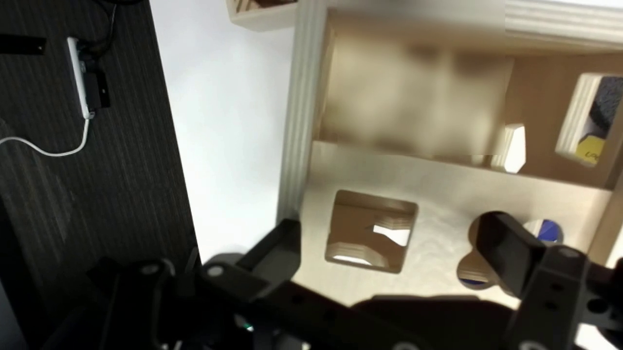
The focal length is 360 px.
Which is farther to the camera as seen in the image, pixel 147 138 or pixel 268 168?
pixel 147 138

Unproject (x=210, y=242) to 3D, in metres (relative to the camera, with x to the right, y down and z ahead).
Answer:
(-0.093, 0.059, 0.319)

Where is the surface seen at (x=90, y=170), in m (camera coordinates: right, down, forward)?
(-0.751, -0.020, 1.196)

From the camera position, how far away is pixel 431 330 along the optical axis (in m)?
0.09

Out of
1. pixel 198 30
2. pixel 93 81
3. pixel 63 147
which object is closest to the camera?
pixel 198 30

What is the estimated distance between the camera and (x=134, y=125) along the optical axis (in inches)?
44.65

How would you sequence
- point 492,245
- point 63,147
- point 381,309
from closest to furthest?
point 381,309 → point 492,245 → point 63,147

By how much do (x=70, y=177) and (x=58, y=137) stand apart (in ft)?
0.46

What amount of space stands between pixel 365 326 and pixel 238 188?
0.24 meters

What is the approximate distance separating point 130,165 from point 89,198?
207mm

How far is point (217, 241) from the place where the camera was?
31.9cm

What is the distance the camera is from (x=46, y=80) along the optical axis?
1.11 metres

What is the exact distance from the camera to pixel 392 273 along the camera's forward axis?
0.17 meters

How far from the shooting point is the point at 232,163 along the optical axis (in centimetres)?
29.6

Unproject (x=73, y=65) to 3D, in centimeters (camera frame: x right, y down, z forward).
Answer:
(-70.7, -32.6, 104.8)

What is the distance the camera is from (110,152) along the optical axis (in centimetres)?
117.0

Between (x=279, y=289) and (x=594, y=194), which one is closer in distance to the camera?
(x=279, y=289)

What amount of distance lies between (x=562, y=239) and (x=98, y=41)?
124.4cm

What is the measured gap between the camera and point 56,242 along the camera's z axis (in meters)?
1.30

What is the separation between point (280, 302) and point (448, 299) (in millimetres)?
45

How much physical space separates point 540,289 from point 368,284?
8.7cm

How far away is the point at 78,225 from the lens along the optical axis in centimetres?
127.2

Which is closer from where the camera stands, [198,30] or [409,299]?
[409,299]
